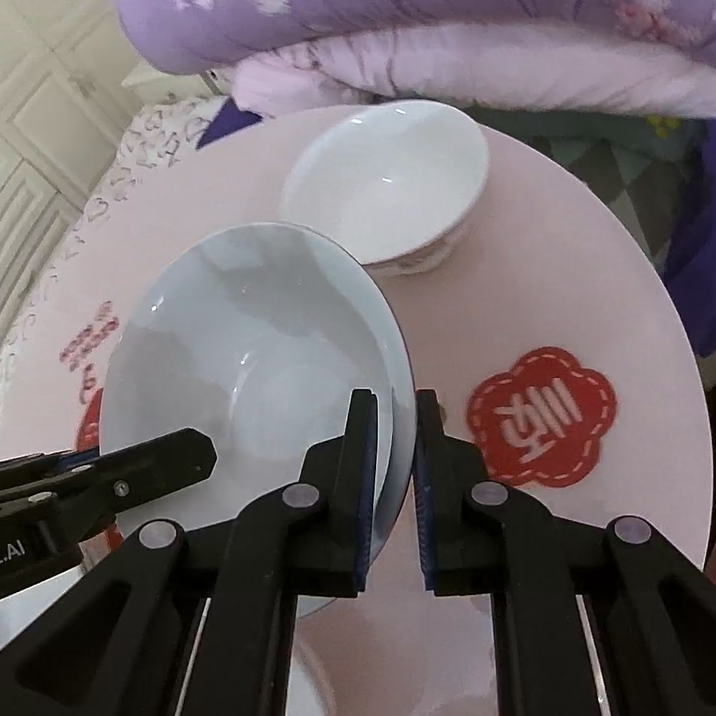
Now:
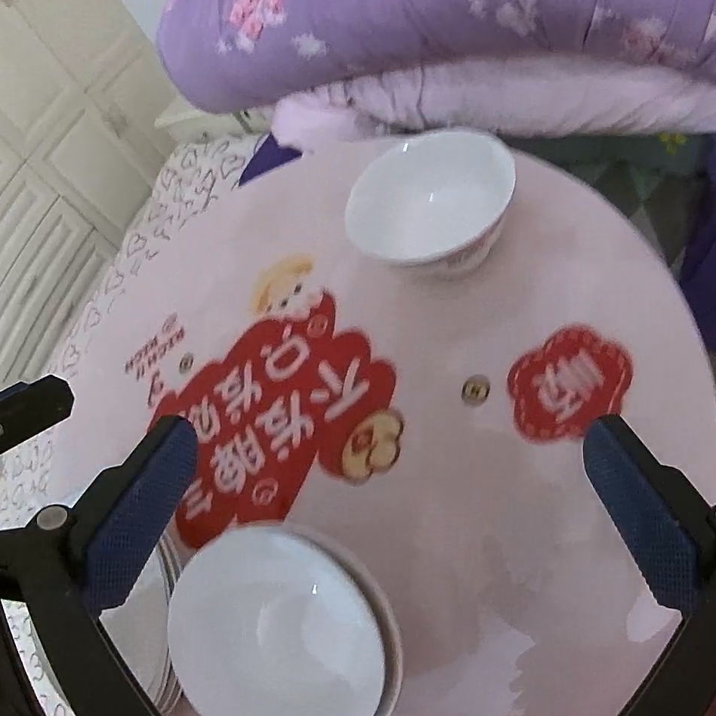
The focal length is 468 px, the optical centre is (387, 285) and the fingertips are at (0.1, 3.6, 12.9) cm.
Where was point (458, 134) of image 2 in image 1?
[426, 105]
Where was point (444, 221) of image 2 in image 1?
[405, 207]
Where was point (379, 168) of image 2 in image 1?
[335, 140]
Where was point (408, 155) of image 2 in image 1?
[366, 127]
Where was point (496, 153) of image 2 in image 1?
[467, 129]
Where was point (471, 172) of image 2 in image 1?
[438, 150]
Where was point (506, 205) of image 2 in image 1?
[477, 193]
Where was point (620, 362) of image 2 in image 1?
[601, 396]
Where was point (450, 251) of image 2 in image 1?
[408, 250]
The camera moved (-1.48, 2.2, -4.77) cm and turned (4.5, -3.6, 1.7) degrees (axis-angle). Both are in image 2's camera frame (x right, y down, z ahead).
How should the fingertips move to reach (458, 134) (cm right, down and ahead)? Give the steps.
Same point in image 1: (426, 105)
Lens distortion: too large to triangulate
Depth by eye ≈ 31.3 cm
Right of the camera ≈ 5.0 cm
Down from the camera ≈ -10.5 cm
From the fingertips = (right, down, depth) − fingertips = (5.0, -10.5, 31.3) − (0.1, 3.6, 12.9) = (4.9, -14.1, 18.4) cm
Between the fingers? no
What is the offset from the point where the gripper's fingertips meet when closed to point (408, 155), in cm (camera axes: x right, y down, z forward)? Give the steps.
Same point in image 1: (366, 127)
Lens distortion: too large to triangulate
Depth by eye ≈ 32.9 cm
Right of the camera ≈ 1.5 cm
Down from the camera ≈ -9.3 cm
From the fingertips = (right, down, depth) − fingertips = (1.5, -9.3, 32.9) − (0.1, 3.6, 12.9) = (1.4, -12.9, 20.0) cm
Between the fingers? no
